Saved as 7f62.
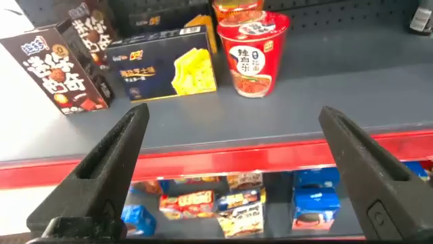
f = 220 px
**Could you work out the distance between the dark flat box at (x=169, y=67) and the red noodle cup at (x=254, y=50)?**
Approx. 14.0 centimeters.

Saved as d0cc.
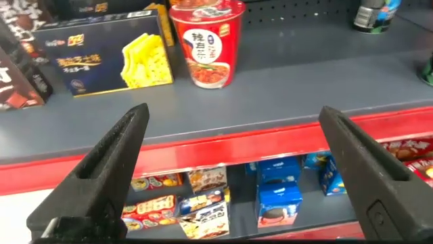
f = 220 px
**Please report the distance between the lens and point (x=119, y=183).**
Approx. 9.0 centimeters.

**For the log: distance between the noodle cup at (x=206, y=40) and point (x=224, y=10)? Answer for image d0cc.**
Approx. 4.5 centimeters.

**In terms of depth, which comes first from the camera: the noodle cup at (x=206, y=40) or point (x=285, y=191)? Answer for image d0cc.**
The noodle cup at (x=206, y=40).

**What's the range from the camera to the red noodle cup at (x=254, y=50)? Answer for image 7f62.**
Approx. 28.7 centimeters.

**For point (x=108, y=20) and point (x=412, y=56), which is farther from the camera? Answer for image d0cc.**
Point (x=412, y=56).

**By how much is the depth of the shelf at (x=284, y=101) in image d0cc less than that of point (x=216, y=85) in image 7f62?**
8.7 centimeters.

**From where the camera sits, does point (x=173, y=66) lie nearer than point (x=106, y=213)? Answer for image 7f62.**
No.

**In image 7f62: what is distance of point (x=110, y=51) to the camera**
Approx. 33.6 centimeters.

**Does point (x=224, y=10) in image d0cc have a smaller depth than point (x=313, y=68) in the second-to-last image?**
Yes.

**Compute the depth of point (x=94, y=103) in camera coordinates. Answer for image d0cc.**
Approx. 33.4 centimeters.

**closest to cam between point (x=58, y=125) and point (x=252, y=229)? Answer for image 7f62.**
Point (x=58, y=125).

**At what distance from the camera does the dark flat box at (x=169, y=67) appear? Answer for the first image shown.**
Approx. 35.3 centimeters.

